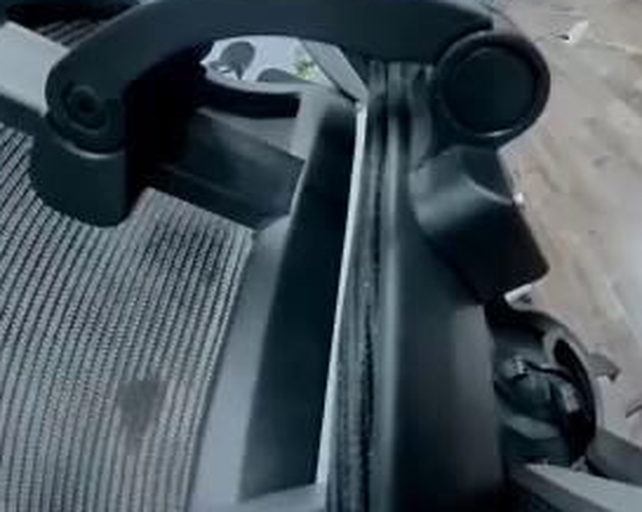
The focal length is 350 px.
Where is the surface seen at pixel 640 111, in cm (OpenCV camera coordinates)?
(122.5, -66.2, 101.8)

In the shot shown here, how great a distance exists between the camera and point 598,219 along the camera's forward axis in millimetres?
979

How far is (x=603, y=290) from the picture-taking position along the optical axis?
2.801 ft

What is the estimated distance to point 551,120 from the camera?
140.3 cm

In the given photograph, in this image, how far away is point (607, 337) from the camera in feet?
2.55

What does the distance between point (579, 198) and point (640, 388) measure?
75.7 cm

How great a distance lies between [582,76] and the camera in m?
1.38

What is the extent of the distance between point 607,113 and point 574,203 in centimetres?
50.7

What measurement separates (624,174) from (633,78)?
0.61m

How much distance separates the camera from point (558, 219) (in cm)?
111.9

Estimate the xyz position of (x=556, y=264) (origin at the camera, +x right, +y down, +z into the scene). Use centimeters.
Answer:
(79.7, 1.2, 104.1)

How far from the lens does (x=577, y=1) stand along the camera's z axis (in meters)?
1.75

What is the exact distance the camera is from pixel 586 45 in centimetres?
146.5

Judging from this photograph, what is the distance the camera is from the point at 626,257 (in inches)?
32.78

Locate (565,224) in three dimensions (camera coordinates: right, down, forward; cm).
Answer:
(86.8, -14.2, 108.4)
